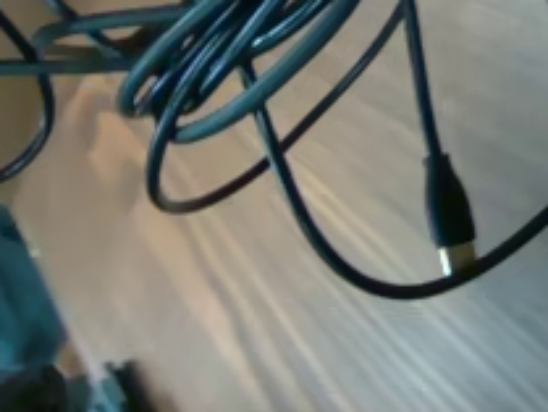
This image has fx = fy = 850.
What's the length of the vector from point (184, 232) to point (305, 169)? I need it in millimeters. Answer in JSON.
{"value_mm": 156}

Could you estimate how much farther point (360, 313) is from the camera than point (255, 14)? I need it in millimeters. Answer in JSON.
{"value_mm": 256}

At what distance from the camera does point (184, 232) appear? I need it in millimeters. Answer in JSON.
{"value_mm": 600}

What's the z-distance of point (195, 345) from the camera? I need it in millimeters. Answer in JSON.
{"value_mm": 572}

